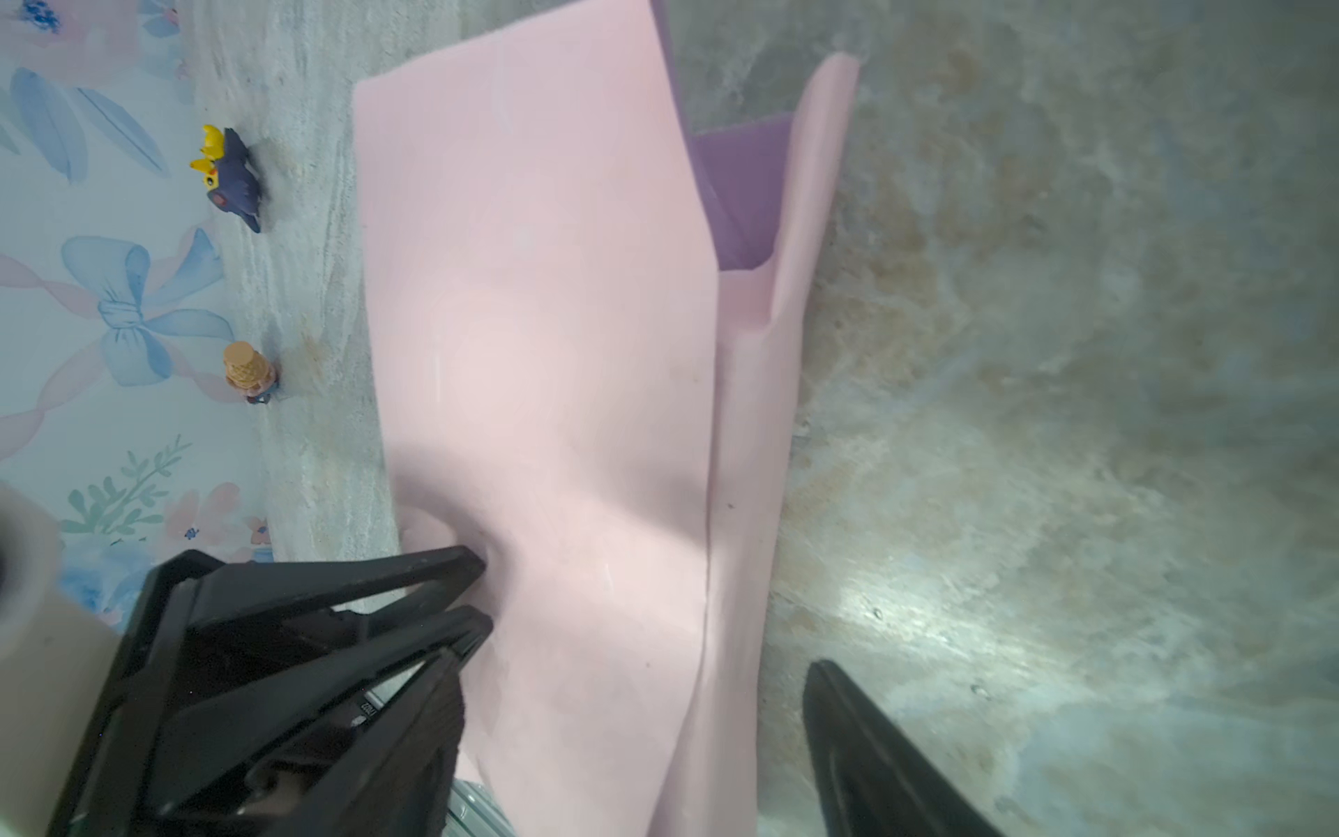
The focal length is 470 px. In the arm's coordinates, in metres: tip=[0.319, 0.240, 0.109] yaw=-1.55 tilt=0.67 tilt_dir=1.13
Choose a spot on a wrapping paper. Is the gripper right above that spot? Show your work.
Wrapping paper: pixel (588, 367)
Where the gripper would land: (714, 611)
Offset right in the picture ≈ -0.032 m
Offset up in the picture ≈ 0.058 m
Picture right, in the arm's axes = (cos(yaw), sin(yaw)) = (cos(-1.55), sin(-1.55)) = (0.021, -1.000)
Picture up, in the arm's axes = (-sin(yaw), cos(yaw)) = (1.000, 0.021)
Move = offset right × picture right + offset up × picture up = -0.032 × (0.021, -1.000) + 0.058 × (1.000, 0.021) = (0.057, 0.033) m
Goal = tip + move = (0.319, 0.240) + (0.057, 0.033) = (0.376, 0.273) m
Length of the move = √(0.057² + 0.033²) = 0.066 m
Lined up (within 0.02 m)? 0.066 ≥ 0.02, so no
